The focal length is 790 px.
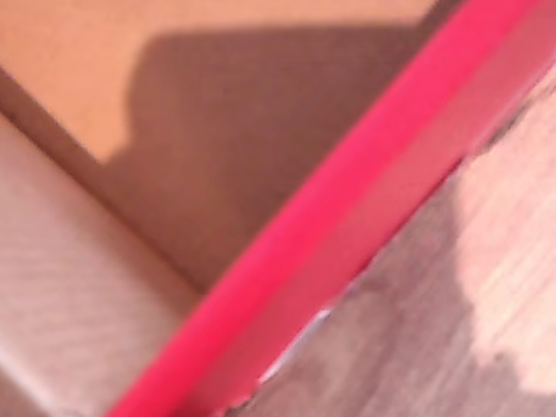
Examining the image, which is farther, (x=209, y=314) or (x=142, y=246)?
(x=142, y=246)

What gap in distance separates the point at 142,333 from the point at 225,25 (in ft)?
0.35

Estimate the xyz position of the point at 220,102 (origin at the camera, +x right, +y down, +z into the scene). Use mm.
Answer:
(-15, -28, 212)

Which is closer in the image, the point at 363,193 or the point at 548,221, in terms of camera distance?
the point at 363,193

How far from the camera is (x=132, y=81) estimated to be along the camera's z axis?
0.22m

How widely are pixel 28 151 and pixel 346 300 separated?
0.290 feet

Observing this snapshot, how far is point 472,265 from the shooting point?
196mm

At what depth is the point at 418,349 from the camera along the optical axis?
19.6 centimetres

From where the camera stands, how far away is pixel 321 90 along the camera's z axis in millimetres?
206

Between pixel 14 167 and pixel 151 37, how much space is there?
0.07 metres

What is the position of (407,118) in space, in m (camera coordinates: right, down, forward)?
(0.013, -0.009, 0.081)

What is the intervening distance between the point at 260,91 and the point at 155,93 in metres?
0.03

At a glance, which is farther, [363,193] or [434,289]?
[434,289]

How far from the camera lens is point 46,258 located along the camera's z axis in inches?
5.10

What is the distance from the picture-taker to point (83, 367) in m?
0.10

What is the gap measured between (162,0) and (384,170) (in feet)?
0.49

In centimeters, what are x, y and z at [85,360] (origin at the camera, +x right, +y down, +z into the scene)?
(-2.7, 2.1, 10.6)

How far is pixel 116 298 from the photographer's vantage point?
0.14 m

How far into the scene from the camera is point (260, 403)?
0.20 meters

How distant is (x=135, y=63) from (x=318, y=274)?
0.13 m

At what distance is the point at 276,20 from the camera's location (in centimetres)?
21.1
